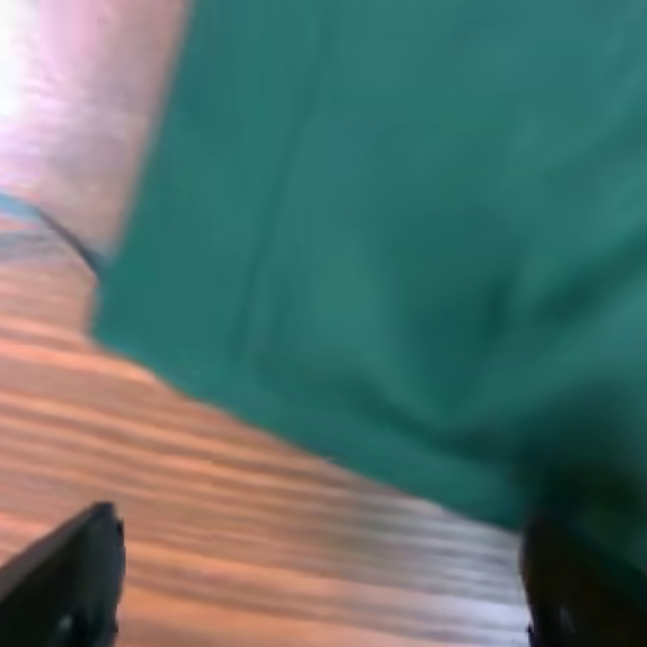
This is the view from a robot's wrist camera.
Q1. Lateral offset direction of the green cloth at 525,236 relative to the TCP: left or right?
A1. Right.

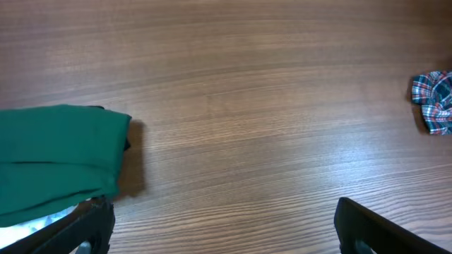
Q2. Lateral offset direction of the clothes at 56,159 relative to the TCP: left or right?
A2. Left.

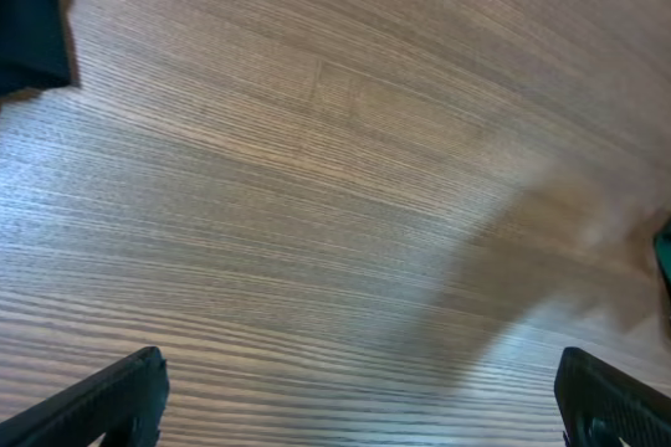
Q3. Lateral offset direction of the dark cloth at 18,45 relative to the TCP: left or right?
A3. Left.

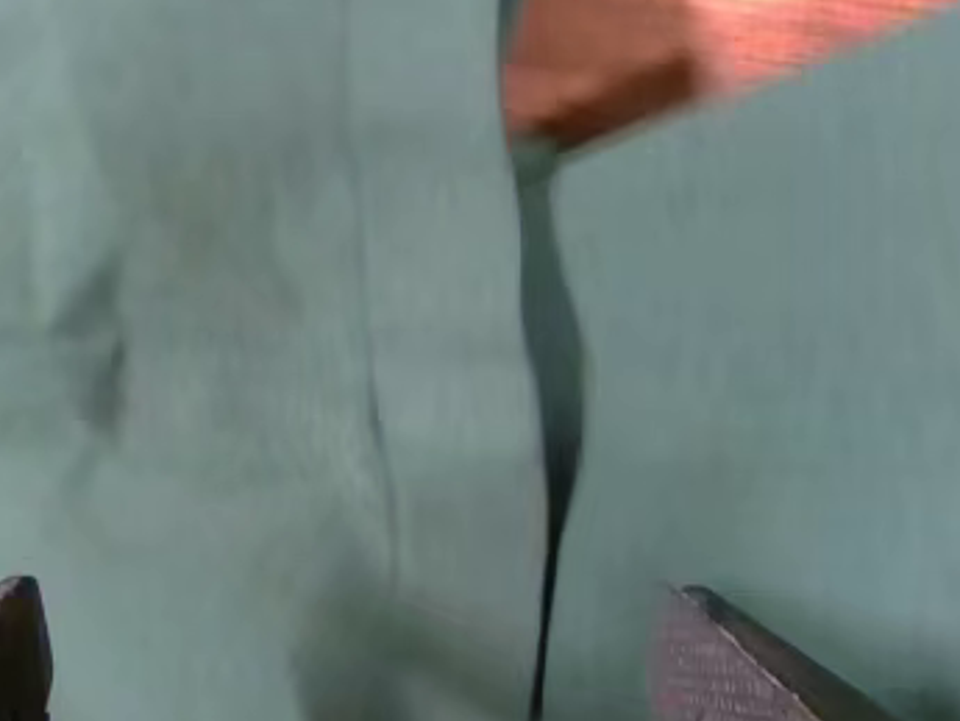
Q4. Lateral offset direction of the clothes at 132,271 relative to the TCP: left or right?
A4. Left.

